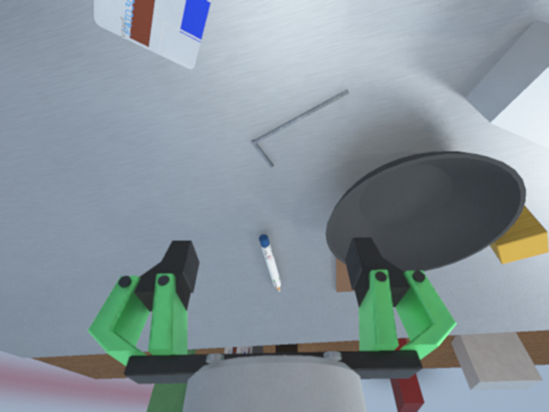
(1) how far between the hex key seen at (x=293, y=121) and the pen seen at (x=270, y=260)
(in centimeters) Round it.
Solution: Around 16 centimetres.
(2) I'd like the distance from the camera to the bowl seen at (x=429, y=209). (in centimeters) Round it.
Solution: Around 23 centimetres.
(3) Need the farther of the surface at (x=250, y=348) and the hex key seen at (x=293, y=121) from the camera.
Solution: The surface at (x=250, y=348).
(4) what is the distance from camera to the surface at (x=226, y=337) minus the distance to the surface at (x=331, y=47)
(in centimeters) Round it.
Solution: Around 35 centimetres.
(5) I want to know how far the pen seen at (x=270, y=260) is from the camera. (in centimeters) Round it.
Solution: Around 29 centimetres.
(6) Need depth of the cube seen at (x=521, y=239) from the camera. (in centimeters) Round it.
Solution: Around 21 centimetres.
(7) Is it more than 6 centimetres from the camera to the surface at (x=171, y=6)? (Y/N)
Solution: Y.
